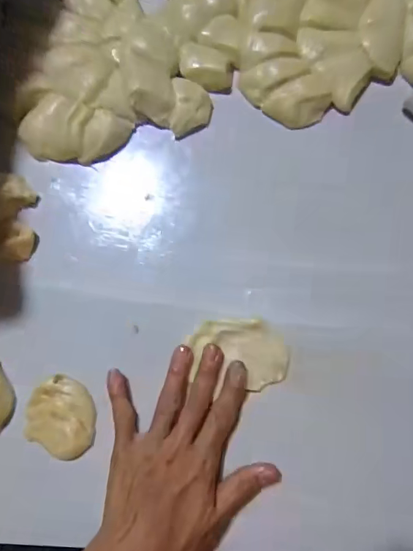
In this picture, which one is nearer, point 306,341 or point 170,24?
point 170,24

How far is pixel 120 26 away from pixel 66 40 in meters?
0.05

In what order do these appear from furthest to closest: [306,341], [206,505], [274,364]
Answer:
[306,341]
[274,364]
[206,505]

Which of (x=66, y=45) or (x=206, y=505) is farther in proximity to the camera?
(x=66, y=45)

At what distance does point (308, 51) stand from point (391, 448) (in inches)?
14.33

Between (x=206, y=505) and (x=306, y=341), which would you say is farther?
(x=306, y=341)

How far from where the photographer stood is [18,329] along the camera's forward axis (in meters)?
0.38

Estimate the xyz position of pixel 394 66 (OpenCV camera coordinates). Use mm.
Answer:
(167, -184, 382)

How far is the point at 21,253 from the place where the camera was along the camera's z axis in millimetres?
379

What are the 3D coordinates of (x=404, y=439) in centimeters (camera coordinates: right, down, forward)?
(17.7, 14.6, 38.5)

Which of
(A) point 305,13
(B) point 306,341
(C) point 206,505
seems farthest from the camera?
(B) point 306,341

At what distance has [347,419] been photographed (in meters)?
0.42

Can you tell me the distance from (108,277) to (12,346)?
0.11 meters

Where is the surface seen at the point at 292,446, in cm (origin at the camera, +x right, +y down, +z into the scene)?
(8.5, 16.9, 42.7)

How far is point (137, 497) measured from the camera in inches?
12.23

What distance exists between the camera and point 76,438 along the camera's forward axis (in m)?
0.34

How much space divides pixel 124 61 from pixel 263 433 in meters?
0.38

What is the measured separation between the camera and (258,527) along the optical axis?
0.40m

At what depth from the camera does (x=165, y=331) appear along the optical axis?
0.46 metres

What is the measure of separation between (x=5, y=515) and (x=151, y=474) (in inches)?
5.68

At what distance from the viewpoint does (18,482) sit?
369 mm

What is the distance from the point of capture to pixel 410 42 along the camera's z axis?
15.42 inches

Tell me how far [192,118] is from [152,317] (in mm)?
201
